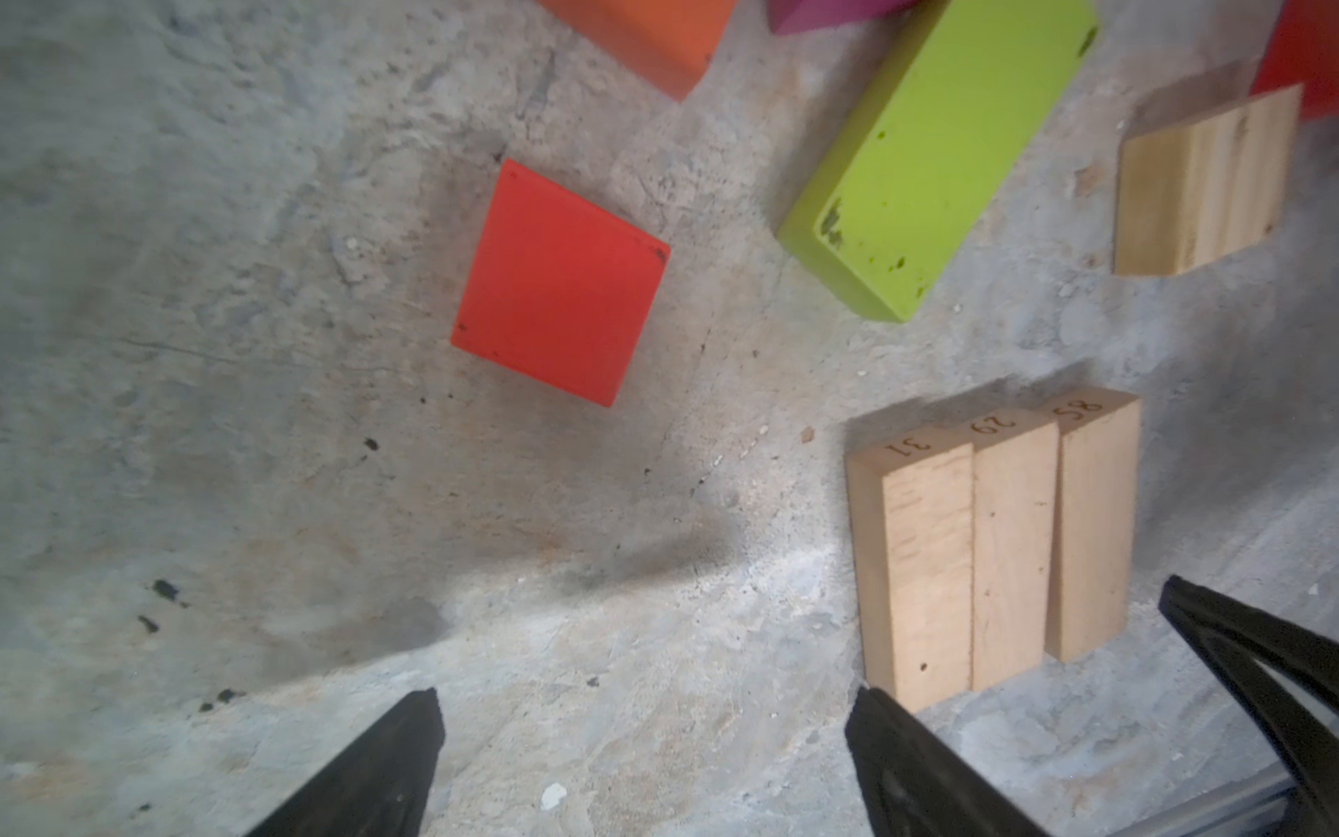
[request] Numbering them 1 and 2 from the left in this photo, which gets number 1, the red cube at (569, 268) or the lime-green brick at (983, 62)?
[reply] the red cube
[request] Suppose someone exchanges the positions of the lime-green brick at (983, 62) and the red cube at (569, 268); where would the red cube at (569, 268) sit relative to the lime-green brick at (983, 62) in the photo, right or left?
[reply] right
